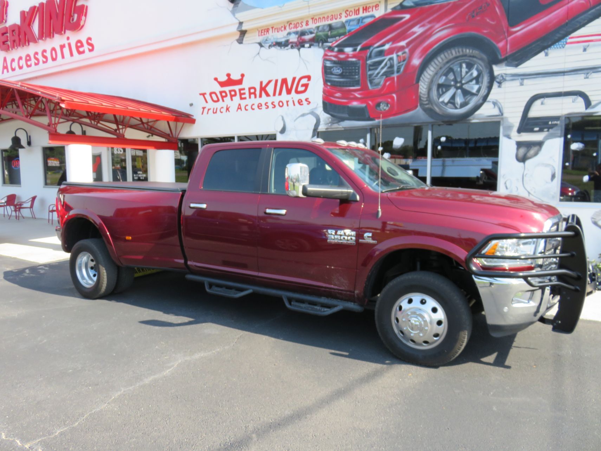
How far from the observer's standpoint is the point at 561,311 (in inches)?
147

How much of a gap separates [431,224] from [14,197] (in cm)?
1581

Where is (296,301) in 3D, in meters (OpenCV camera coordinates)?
(-0.04, 0.84, 4.91)

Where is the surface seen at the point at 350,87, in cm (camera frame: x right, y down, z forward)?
(108, -300, 956)

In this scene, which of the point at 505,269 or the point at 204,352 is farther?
the point at 204,352

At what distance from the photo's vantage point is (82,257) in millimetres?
5945

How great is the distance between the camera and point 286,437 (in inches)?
111

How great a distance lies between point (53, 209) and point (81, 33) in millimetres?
5775

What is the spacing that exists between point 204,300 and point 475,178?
555 cm

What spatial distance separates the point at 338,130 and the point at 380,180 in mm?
5986

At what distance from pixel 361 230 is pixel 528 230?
133 cm

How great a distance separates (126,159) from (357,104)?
8.18 m

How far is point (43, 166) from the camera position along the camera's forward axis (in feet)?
49.7

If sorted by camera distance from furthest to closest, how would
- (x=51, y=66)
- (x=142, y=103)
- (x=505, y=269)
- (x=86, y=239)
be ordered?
(x=51, y=66), (x=142, y=103), (x=86, y=239), (x=505, y=269)

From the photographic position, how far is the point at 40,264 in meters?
8.15

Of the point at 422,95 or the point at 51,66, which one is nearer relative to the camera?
the point at 422,95

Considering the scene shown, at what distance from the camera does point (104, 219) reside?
558 centimetres

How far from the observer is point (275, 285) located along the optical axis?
14.9 feet

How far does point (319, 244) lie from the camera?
416 centimetres

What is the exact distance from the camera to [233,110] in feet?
37.3

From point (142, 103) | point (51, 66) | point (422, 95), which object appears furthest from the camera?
point (51, 66)

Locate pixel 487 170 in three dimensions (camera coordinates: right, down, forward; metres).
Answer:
(3.48, -1.03, 8.24)

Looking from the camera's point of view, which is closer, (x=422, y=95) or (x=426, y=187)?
(x=426, y=187)
